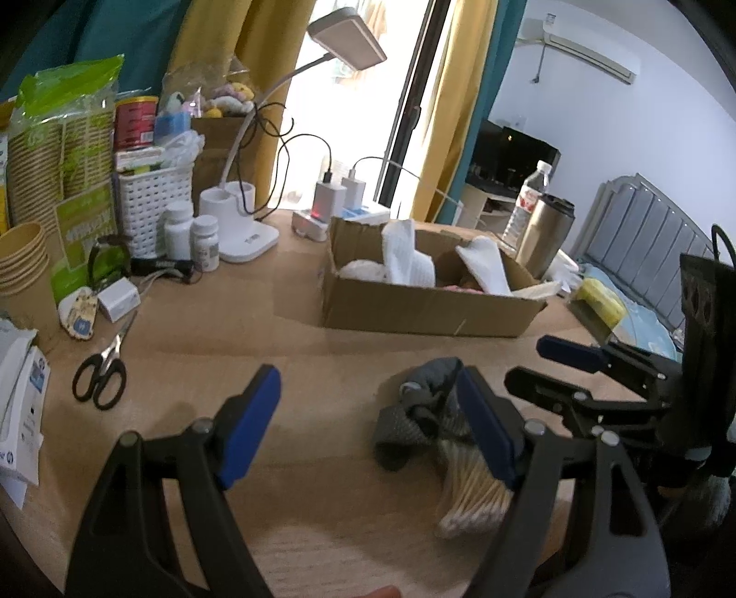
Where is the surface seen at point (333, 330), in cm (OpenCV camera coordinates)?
(-3.1, 3.2, 27.7)

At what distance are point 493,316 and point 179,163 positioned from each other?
0.405 metres

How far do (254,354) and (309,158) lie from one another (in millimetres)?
2010

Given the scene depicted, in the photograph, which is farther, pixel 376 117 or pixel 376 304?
pixel 376 117

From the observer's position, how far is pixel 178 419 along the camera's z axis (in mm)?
159

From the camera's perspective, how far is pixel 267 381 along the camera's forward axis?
0.333 feet

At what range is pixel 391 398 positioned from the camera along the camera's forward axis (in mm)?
228

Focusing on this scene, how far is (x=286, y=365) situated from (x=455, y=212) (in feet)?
4.265

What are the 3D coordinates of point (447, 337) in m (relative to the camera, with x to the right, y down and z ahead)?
(0.092, 0.045, 0.306)

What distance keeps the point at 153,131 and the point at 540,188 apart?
0.693 meters

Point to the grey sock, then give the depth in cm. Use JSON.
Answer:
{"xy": [414, 414], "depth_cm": 18.6}

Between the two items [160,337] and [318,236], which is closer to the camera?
[160,337]

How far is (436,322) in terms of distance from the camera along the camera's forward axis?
286 mm

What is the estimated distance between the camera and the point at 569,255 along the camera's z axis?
5.954 ft

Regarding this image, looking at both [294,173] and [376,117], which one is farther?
[294,173]

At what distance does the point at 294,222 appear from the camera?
429 millimetres

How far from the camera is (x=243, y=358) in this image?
221 mm

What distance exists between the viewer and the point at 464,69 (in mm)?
748
